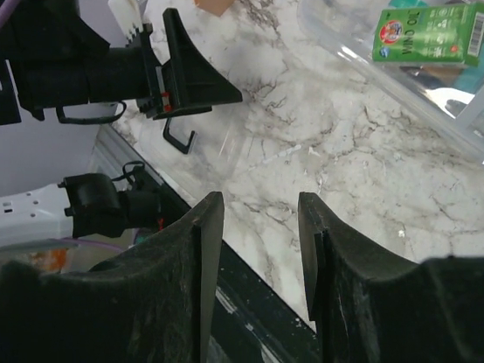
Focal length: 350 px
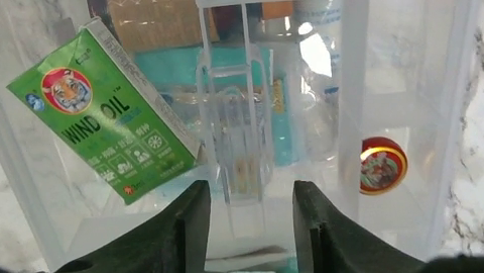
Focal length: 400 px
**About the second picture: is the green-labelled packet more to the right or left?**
Left

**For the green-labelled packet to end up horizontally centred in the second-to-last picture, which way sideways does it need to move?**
Left

